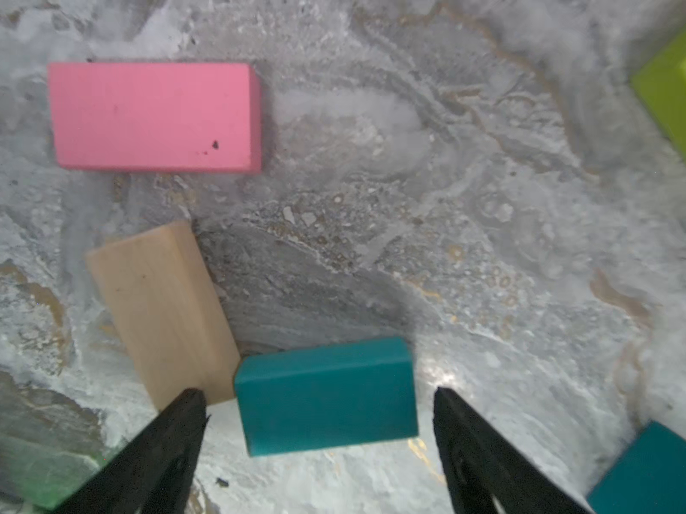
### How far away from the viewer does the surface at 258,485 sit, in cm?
About 12.3 cm.

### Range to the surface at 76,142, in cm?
About 8.0 cm.

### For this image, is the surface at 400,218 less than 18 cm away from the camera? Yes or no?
Yes.

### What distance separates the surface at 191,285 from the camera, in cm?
About 9.1 cm.

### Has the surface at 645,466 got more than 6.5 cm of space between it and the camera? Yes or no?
Yes.

